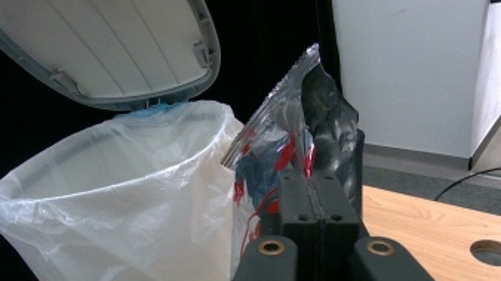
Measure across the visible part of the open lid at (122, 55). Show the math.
Real size: about 19.2 cm
Edge pixels: (8, 55), (218, 55)
Size in pixels = 218 - 8 = 210 px
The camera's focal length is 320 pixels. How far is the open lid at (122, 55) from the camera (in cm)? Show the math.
Distance from the camera = focal length * real size / size in pixels = 320 * 19.2 / 210 = 29.3 cm
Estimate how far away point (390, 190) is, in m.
1.692
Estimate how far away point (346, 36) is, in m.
1.766
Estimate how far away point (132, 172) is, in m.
0.389
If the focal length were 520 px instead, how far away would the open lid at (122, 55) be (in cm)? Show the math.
Distance from the camera = focal length * real size / size in pixels = 520 * 19.2 / 210 = 47.5 cm
